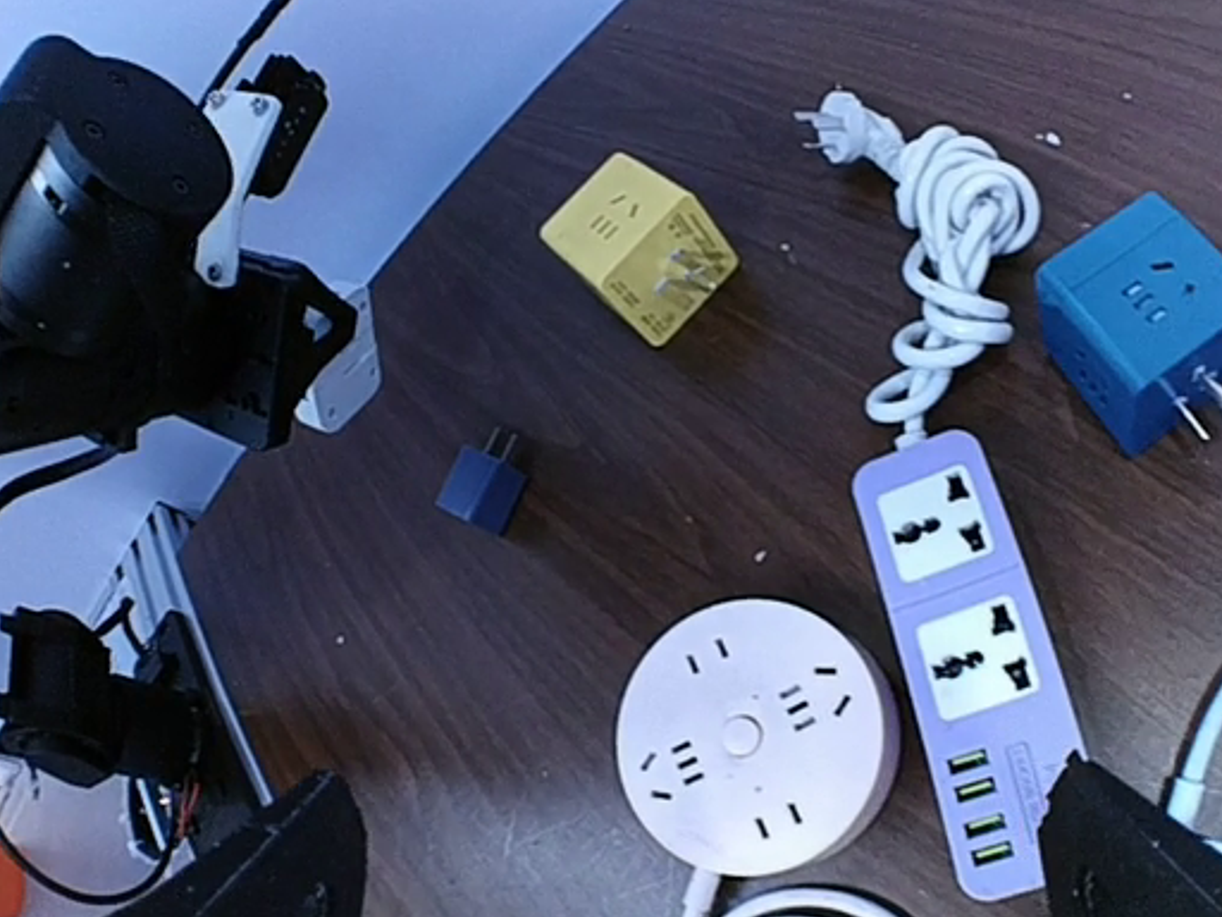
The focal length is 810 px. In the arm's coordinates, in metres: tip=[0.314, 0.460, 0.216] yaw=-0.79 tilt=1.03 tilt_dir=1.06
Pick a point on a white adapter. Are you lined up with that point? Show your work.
White adapter: pixel (757, 722)
Where the gripper would land if lowered straight down: (935, 822)
Offset right in the picture: about -0.059 m
Offset up in the picture: about 0.040 m
Picture right, in the arm's axes = (cos(yaw), sin(yaw)) = (cos(-0.79), sin(-0.79)) = (0.704, -0.710)
Picture up, in the arm's axes = (-sin(yaw), cos(yaw)) = (0.710, 0.704)
Move = offset right * picture right + offset up * picture up = -0.059 * (0.704, -0.710) + 0.040 * (0.710, 0.704) = (-0.013, 0.070) m
Target = tip + move = (0.314, 0.460) + (-0.013, 0.070) = (0.301, 0.530) m
Distance to move = sqrt((-0.013)^2 + 0.070^2) = 0.071 m
Lined up (within 0.02 m)? 0.071 >= 0.02, so no
